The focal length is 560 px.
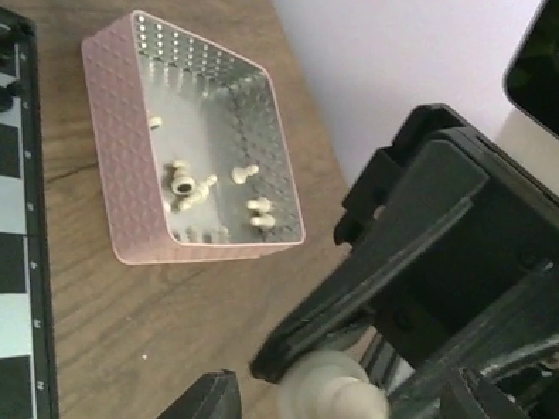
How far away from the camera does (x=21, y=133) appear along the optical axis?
333 millimetres

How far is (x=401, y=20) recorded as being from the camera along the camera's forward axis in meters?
0.688

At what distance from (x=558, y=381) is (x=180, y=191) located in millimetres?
332

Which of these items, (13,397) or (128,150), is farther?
(128,150)

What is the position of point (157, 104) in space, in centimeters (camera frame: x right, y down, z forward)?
(-9.7, -8.5, 45.7)

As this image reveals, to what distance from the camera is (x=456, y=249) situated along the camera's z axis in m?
0.160

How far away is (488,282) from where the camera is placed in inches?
6.17

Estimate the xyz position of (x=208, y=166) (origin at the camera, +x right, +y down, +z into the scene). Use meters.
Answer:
(-0.060, -0.038, 0.490)

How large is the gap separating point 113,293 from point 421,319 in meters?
0.252

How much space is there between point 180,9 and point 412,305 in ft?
1.430

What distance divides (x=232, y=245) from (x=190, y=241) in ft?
0.117

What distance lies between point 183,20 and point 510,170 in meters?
0.434

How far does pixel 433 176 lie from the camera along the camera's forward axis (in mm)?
144

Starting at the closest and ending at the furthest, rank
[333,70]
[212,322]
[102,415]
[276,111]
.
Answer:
[102,415] → [212,322] → [276,111] → [333,70]

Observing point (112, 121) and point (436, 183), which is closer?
point (436, 183)

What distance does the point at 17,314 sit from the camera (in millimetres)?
301

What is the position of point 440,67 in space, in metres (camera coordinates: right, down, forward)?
(0.206, -0.181, 0.687)

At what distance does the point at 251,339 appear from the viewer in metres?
0.477

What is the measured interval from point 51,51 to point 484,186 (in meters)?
0.334

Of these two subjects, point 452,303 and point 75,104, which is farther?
point 75,104

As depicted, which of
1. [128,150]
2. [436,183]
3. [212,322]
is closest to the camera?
[436,183]

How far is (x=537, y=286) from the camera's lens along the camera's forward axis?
12.7 cm

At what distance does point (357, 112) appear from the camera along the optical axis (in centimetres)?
74.9
